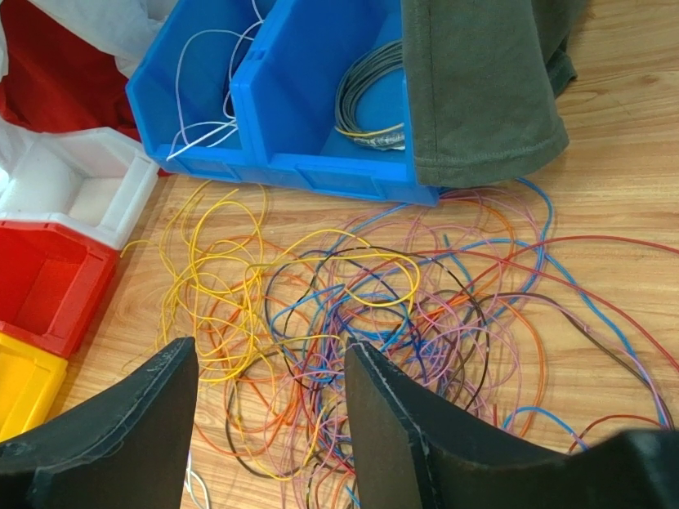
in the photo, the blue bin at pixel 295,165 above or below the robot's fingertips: above
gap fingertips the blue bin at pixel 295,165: 12.0 inches
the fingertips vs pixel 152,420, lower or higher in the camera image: higher
